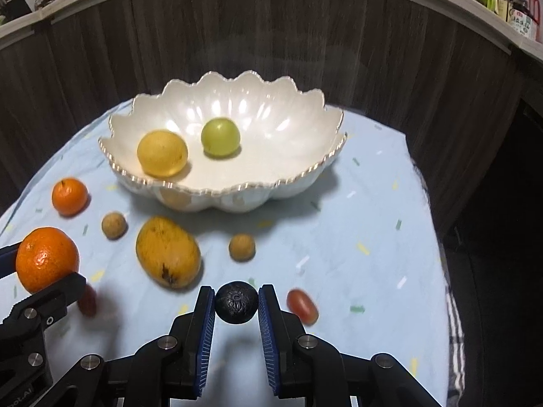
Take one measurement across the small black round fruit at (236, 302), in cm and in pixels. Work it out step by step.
Real size ≈ 2.0 cm
Endpoints: (236, 281), (236, 324)
Size in the image = 324 − 281 = 43 px
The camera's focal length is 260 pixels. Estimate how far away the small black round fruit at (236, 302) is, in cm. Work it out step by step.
Distance = focal length × real size ÷ size in the image = 260 × 2.0 ÷ 43 = 12.1 cm
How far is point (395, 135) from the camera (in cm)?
33.4
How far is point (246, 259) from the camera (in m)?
0.221
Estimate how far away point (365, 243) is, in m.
0.222
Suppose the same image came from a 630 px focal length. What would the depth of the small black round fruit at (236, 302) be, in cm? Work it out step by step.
Distance = focal length × real size ÷ size in the image = 630 × 2.0 ÷ 43 = 29.3 cm
